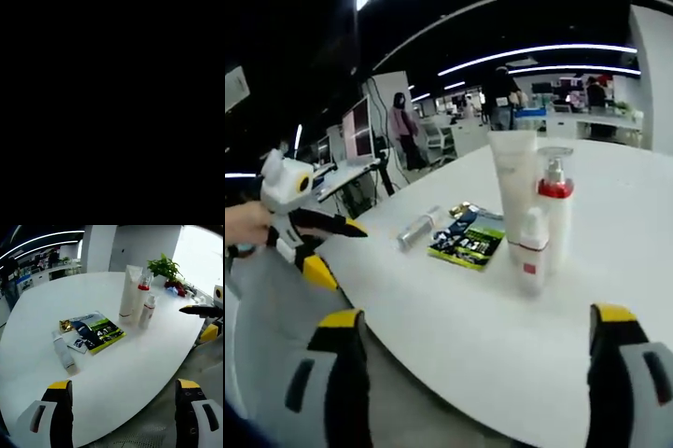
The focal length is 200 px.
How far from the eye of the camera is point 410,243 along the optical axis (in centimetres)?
38.6

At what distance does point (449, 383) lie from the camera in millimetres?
157

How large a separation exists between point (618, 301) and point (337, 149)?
509.4 cm

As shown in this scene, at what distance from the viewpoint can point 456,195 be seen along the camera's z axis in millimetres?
537

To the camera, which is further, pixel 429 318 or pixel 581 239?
pixel 581 239

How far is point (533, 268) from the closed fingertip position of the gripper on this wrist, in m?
0.094

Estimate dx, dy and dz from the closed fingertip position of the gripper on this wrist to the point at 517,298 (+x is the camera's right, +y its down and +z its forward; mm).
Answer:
(56, 42, 100)

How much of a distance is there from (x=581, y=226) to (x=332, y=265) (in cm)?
53.8

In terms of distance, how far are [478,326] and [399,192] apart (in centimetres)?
56.8

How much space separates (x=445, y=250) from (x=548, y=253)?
176mm

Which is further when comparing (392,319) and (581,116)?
(581,116)

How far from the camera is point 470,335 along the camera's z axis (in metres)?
0.203

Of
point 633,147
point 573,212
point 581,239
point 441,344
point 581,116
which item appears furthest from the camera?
point 581,116

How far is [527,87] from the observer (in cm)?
414.5

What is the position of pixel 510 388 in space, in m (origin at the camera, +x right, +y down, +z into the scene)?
(0.052, 0.163, 0.135)

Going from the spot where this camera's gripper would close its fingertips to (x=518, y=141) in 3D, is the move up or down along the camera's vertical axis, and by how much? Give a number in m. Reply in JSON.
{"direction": "up", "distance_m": 0.146}

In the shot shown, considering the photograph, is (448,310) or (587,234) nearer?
(448,310)

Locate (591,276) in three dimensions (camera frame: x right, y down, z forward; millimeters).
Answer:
(191, 74, 208)

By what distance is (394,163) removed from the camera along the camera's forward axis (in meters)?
2.130

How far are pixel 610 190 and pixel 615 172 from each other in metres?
0.158

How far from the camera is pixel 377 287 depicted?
0.311 m

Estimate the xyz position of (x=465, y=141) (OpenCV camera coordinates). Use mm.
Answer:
(227, -1287, 2858)

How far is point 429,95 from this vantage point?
14.952ft

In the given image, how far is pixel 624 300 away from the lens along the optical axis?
15.7 cm

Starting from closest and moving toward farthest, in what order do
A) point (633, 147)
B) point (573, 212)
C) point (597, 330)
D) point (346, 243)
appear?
point (597, 330)
point (573, 212)
point (346, 243)
point (633, 147)

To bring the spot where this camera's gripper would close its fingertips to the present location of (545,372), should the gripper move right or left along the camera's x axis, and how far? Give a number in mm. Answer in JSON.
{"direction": "right", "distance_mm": 61}

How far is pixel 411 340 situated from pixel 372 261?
0.207m
